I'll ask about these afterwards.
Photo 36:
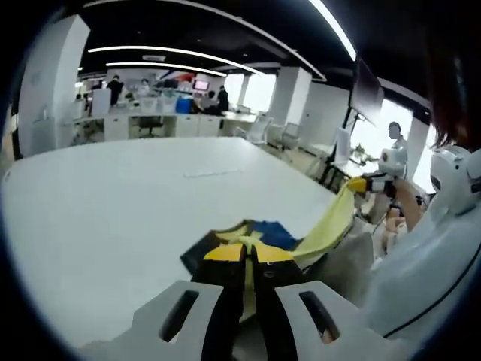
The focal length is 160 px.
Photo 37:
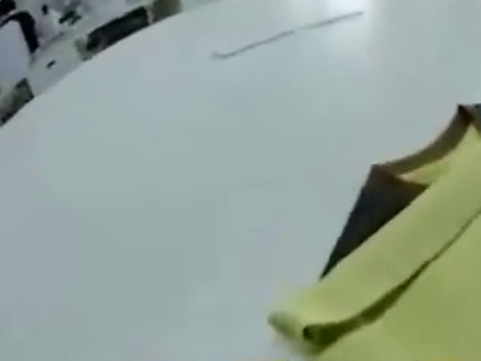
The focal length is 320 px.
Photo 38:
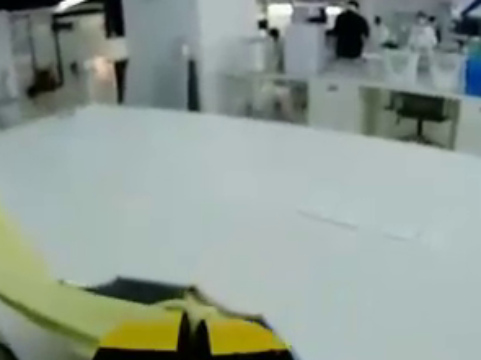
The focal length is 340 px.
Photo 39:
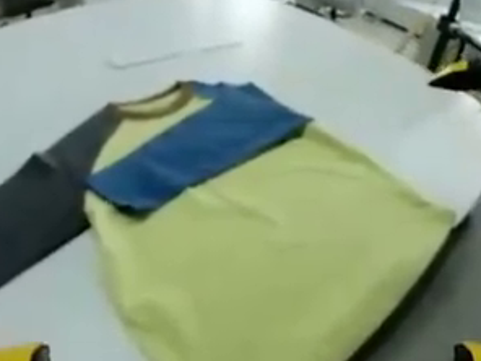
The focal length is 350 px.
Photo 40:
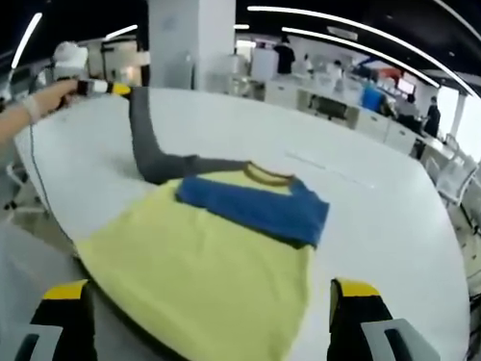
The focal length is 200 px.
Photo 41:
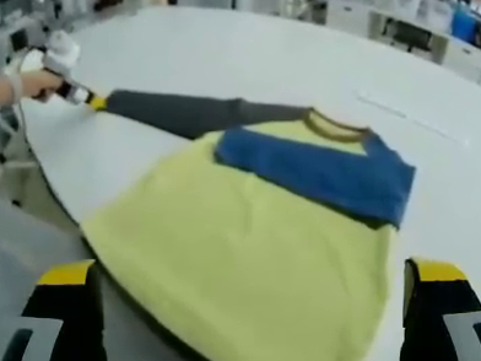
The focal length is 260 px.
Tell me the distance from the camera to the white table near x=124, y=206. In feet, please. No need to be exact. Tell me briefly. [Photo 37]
1 foot, roughly.
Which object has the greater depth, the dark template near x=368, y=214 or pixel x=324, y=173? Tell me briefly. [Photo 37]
Pixel x=324, y=173 is the more distant one.
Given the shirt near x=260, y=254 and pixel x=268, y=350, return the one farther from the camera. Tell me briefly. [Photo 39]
I think the shirt near x=260, y=254.
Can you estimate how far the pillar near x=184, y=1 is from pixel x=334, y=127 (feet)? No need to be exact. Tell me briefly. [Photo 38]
They're about 6 feet apart.
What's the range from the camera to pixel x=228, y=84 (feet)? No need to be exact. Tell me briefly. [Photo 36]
Maybe 21 feet.
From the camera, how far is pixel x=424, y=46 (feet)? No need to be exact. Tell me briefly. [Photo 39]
Roughly 7 feet from the viewpoint.
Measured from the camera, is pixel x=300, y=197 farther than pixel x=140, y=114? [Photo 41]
No
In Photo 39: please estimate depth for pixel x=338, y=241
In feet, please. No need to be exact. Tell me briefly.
1 foot or so.
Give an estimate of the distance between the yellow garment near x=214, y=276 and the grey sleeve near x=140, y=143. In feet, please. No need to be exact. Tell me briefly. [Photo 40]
Estimated: 1 foot.
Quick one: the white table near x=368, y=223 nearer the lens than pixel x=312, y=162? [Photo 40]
Yes
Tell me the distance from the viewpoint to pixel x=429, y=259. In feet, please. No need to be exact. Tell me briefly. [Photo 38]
2 feet or so.
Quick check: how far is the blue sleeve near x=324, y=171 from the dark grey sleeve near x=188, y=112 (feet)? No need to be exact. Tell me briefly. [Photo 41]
That's roughly 1 foot.
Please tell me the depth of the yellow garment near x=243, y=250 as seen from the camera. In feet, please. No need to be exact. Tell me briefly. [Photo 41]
Somewhere near 1 foot.
